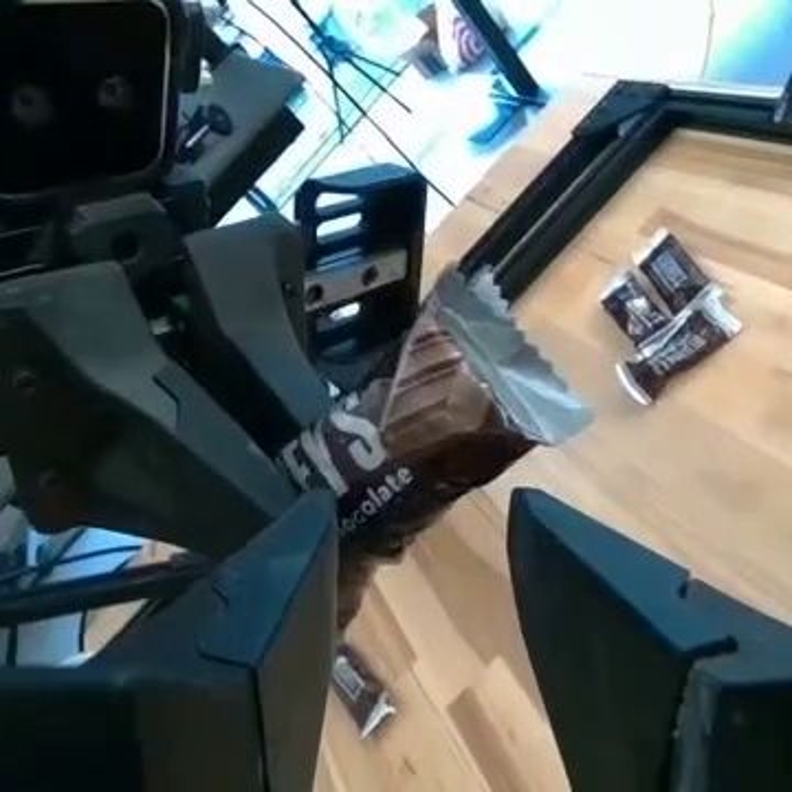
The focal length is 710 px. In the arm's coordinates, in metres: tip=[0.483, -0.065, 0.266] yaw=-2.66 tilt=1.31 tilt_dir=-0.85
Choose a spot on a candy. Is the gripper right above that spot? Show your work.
Candy: at (405, 449)
Going straight down, the gripper lands at: (436, 516)
Error right in the picture: about 0.002 m
Error up in the picture: about 0.004 m
Picture right, in the arm's axes = (cos(yaw), sin(yaw)) = (cos(-2.66), sin(-2.66)) = (-0.886, -0.463)
Picture up, in the arm's axes = (-sin(yaw), cos(yaw)) = (0.463, -0.886)
Move = error right * picture right + error up * picture up = 0.002 * (-0.886, -0.463) + 0.004 * (0.463, -0.886) = (0.000, -0.004) m
Goal = tip + move = (0.483, -0.065) + (0.000, -0.004) = (0.483, -0.069) m
Length of the move = sqrt(0.000^2 + (-0.004)^2) = 0.004 m
Lined up (within 0.02 m)? 0.004 < 0.02, so yes
